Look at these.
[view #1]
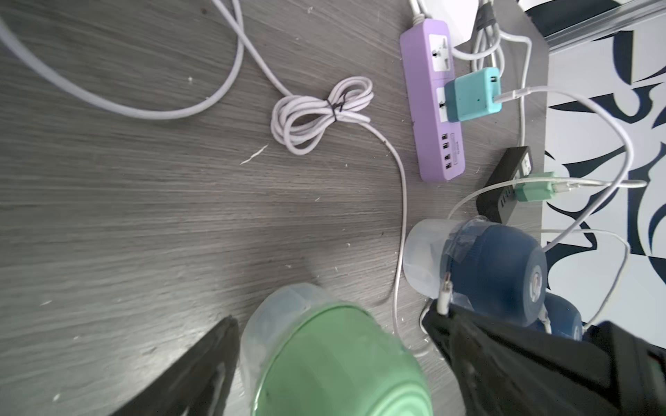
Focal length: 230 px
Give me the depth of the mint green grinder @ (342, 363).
Depth: 10.2 centimetres.
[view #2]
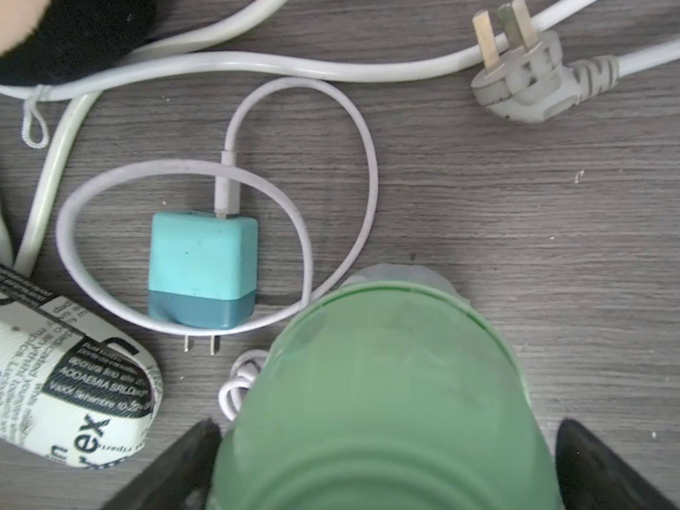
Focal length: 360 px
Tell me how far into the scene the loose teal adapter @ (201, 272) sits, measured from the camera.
Depth: 15.8 centimetres.
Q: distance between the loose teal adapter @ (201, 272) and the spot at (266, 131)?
Close to 6.6 centimetres.
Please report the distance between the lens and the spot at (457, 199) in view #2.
15.9 centimetres or so.
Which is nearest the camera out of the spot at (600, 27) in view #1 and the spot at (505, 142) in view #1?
Going with the spot at (505, 142) in view #1.
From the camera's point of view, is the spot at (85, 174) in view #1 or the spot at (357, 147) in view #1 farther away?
The spot at (357, 147) in view #1, by depth.
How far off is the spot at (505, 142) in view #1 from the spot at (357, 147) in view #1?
Estimated: 35.4 centimetres.
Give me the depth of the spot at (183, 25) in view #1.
Its depth is about 14.2 centimetres.
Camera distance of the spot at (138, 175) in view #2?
Close to 17.8 centimetres.
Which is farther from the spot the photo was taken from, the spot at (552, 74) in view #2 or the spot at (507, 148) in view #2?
It's the spot at (507, 148) in view #2.
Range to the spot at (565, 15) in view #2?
Its depth is about 13.1 centimetres.
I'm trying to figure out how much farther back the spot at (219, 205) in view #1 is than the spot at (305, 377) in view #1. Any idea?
About 5.5 centimetres further away.
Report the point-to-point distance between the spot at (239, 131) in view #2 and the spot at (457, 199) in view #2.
~10.6 centimetres
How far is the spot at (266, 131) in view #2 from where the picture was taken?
Roughly 16.9 centimetres.
